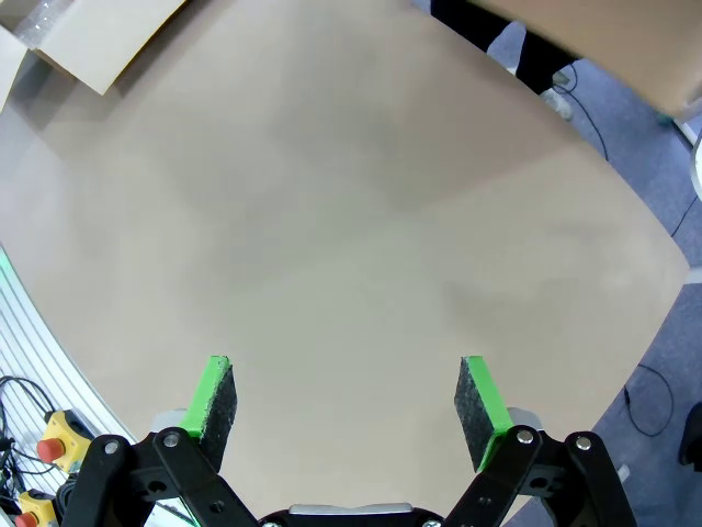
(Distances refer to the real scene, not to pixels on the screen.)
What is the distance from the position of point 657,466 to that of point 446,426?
1.526 metres

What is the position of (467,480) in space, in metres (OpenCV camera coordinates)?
(0.123, 0.221, 0.365)

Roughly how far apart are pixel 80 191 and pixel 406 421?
46.5 centimetres

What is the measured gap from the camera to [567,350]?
0.370m

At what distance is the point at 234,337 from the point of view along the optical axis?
385 mm

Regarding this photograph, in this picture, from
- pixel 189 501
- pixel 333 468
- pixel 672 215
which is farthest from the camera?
pixel 672 215

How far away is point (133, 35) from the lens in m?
0.374

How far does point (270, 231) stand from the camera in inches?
15.37

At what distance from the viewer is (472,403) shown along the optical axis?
0.392 ft

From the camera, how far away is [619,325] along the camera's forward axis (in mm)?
368

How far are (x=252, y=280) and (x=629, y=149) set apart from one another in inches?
58.92

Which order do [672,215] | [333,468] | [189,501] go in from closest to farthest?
[189,501] < [333,468] < [672,215]

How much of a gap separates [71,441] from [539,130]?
2.586ft

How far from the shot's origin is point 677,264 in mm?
368

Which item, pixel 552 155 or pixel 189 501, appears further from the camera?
pixel 552 155

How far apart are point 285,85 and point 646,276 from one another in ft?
1.532

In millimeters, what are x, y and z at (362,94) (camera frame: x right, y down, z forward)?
(12, -188, 397)

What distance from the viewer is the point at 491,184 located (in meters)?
0.384

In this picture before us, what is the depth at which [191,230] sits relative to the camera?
1.293 feet

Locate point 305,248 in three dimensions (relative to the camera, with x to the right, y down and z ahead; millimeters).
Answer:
(-45, -21, 388)

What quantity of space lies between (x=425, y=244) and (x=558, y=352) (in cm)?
18.4

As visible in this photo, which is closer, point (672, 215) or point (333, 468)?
point (333, 468)

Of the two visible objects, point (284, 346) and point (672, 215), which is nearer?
point (284, 346)
